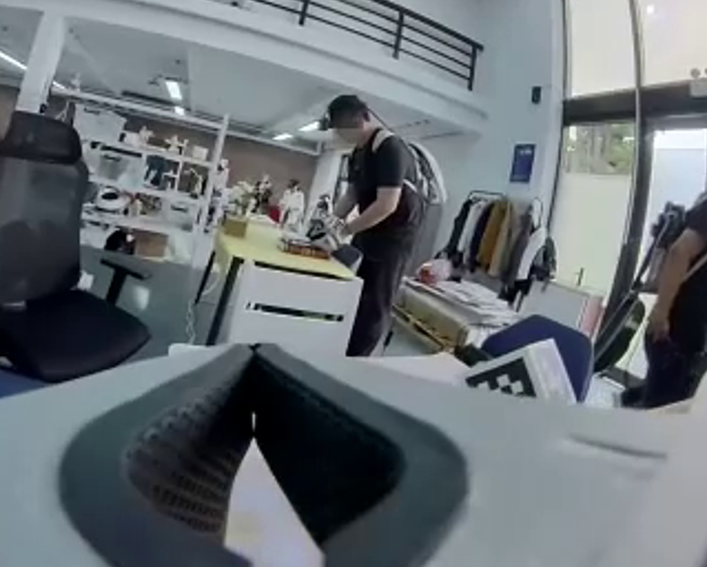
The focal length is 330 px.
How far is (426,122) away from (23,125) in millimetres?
4762

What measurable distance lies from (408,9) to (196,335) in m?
4.425

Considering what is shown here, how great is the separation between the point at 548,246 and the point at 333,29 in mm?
3357

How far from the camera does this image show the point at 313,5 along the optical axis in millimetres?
2962

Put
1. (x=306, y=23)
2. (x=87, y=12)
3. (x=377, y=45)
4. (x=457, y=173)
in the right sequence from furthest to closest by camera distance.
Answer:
(x=457, y=173)
(x=377, y=45)
(x=306, y=23)
(x=87, y=12)

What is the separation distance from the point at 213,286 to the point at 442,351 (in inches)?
82.84

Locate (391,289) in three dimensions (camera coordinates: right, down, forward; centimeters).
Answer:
(20.8, 3.2, 193.4)

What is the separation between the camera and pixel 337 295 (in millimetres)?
1029

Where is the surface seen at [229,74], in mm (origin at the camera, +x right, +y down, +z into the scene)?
(-1477, -2616, 3433)

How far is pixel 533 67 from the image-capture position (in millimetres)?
3448

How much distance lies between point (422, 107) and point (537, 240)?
197.6 cm

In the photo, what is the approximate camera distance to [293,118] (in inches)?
209.41

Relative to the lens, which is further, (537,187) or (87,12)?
(537,187)

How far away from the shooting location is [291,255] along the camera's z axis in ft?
5.658

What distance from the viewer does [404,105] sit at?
3.651 m

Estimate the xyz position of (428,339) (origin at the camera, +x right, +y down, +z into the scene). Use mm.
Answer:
(659, 499, 3108)

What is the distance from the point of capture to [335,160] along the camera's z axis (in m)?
6.322

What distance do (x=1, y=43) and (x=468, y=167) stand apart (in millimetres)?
7186

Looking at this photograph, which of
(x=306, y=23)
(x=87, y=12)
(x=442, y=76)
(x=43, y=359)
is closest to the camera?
(x=43, y=359)

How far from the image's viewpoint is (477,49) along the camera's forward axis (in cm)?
399.9

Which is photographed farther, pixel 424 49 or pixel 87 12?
pixel 424 49

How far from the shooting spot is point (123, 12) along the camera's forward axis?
1.941 m

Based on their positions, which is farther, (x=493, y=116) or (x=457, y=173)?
(x=457, y=173)
